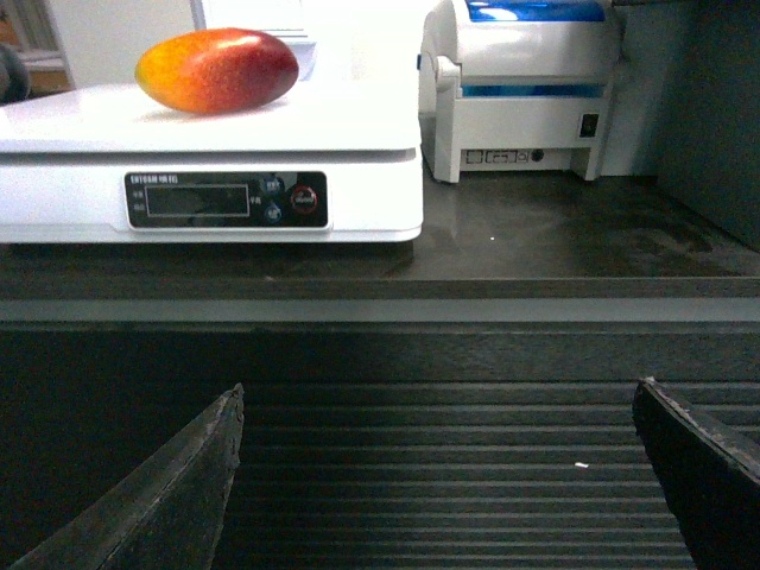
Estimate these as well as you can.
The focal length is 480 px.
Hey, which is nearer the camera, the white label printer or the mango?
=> The mango.
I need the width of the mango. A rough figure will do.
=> 59 millimeters.
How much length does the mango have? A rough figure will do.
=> 118 millimeters.
